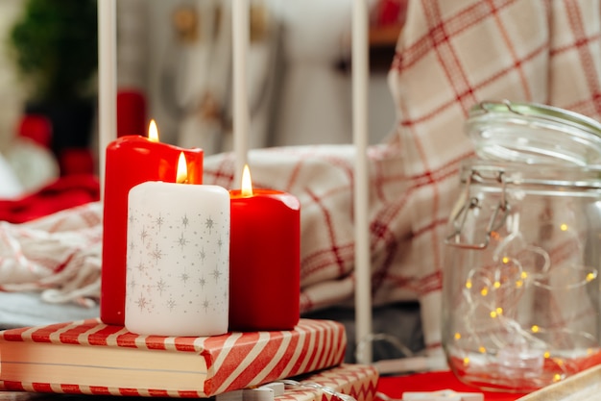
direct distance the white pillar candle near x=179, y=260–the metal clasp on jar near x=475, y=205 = 30.4 cm
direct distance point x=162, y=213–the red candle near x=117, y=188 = 7.5 cm
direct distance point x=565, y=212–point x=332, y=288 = 22.7 cm
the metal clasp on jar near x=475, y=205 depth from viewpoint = 105.7 cm
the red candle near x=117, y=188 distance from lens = 90.4 cm
